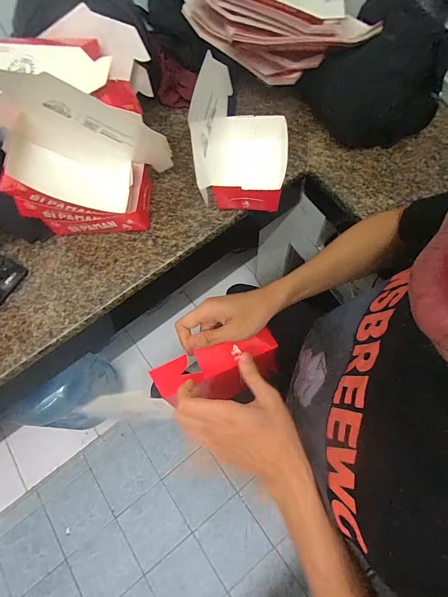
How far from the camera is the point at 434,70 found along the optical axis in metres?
0.542

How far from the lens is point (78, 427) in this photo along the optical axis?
3.716ft

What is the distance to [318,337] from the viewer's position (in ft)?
1.515

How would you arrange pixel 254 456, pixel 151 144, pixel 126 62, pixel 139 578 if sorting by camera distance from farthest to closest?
pixel 139 578, pixel 126 62, pixel 151 144, pixel 254 456

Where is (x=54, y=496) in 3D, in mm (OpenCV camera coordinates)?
(-625, 732, 1178)

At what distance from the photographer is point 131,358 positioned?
4.306ft

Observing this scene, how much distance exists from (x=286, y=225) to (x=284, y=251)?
110 mm

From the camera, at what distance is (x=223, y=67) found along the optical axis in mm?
565

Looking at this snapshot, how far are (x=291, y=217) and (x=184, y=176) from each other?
1.093ft

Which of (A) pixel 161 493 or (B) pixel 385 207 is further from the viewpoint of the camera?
(A) pixel 161 493

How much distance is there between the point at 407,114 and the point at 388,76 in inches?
2.99

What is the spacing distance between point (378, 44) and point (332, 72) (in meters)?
0.084

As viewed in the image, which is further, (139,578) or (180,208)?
(139,578)

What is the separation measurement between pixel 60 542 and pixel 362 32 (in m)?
1.699

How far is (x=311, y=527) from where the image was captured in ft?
0.997

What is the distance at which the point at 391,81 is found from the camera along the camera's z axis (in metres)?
0.565

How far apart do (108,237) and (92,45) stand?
32.0 cm

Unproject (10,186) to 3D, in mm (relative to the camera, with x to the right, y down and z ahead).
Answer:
(-316, -166, 466)

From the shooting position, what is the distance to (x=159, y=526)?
114.5cm

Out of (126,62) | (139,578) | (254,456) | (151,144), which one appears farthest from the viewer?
(139,578)

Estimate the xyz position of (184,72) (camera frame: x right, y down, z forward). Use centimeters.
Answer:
(-9.0, -51.2, 71.3)

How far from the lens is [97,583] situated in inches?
42.72

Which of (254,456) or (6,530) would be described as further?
(6,530)
